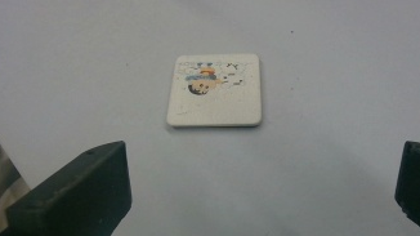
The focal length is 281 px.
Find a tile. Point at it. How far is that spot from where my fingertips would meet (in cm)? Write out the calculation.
Where the fingertips would meet: at (260, 150), depth ≈ 11.2 cm
Tile: at (215, 90), depth ≈ 18.0 cm
Ahead = object depth − fingertip depth = 18.0 − 11.2 = 6.8 cm
Right of the fingertips ≈ -2.3 cm
Down from the fingertips ≈ -3.4 cm
Distance = √(ahead² + right² + down²) = √(6.8² + (-2.3)² + (-3.4)²) = 7.9 cm
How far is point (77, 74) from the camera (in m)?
0.199
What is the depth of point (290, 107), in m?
0.178
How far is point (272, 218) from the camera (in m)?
0.143
